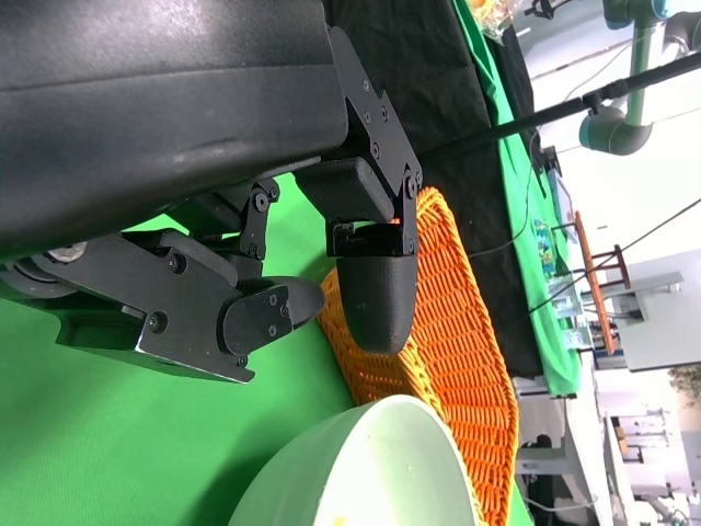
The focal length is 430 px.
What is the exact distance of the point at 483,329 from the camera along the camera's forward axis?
46.4 cm

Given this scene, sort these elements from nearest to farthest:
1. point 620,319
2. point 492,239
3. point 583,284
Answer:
point 492,239
point 583,284
point 620,319

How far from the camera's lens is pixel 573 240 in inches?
52.89

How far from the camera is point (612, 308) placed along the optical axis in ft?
4.593

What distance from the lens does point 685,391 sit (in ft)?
20.759

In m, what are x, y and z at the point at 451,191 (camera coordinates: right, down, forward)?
(0.189, -0.148, 0.885)

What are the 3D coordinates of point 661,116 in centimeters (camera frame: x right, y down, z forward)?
(109.5, -53.4, 154.7)

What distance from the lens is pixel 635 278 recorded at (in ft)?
4.630

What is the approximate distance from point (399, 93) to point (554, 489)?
1.460 meters

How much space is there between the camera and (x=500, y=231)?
889 mm

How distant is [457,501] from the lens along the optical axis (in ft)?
0.997

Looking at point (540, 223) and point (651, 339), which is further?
point (651, 339)

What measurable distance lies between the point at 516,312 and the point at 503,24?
59.1 centimetres

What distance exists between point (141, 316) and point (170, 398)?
16.4cm

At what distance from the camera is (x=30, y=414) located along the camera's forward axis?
0.556ft

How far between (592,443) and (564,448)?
0.200m

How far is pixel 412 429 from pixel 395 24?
0.703 m

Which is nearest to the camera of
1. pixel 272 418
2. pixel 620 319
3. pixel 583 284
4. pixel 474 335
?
pixel 272 418

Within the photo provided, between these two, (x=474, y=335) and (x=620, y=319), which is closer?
(x=474, y=335)

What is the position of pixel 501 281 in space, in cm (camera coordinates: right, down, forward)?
(30.8, 3.7, 93.7)

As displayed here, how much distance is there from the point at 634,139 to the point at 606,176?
0.492 m

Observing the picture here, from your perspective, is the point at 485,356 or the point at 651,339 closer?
the point at 485,356

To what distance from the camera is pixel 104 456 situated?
0.622ft
